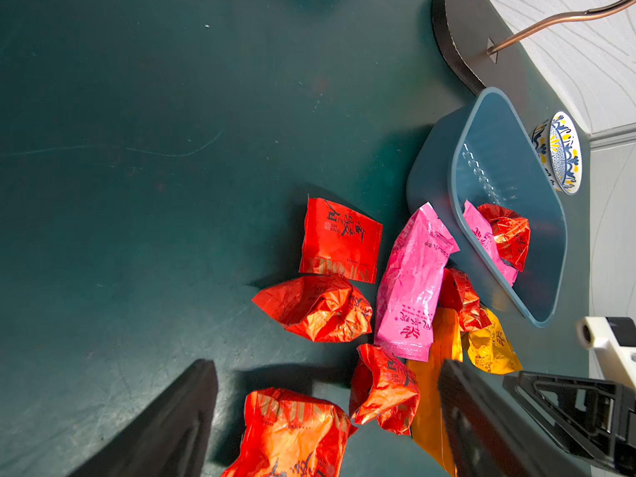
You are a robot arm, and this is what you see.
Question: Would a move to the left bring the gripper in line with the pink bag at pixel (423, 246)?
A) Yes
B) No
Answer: B) No

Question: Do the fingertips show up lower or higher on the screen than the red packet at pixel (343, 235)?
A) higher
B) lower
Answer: B) lower

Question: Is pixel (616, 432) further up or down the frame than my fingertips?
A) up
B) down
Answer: B) down

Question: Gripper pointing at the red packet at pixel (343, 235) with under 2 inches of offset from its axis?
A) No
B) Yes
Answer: B) Yes

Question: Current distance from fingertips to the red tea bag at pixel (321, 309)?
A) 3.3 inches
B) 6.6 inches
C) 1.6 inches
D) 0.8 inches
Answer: A) 3.3 inches

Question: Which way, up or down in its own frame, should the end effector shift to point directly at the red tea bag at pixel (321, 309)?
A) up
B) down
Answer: B) down

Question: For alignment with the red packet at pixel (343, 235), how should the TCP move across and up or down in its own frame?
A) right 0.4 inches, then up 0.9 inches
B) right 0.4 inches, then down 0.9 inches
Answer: B) right 0.4 inches, then down 0.9 inches

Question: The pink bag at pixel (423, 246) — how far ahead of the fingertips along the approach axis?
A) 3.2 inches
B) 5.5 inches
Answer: B) 5.5 inches

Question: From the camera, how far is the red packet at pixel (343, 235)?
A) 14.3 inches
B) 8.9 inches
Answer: B) 8.9 inches

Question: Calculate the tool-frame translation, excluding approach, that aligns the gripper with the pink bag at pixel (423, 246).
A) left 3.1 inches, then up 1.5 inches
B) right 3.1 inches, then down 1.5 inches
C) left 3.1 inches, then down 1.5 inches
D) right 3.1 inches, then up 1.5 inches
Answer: B) right 3.1 inches, then down 1.5 inches

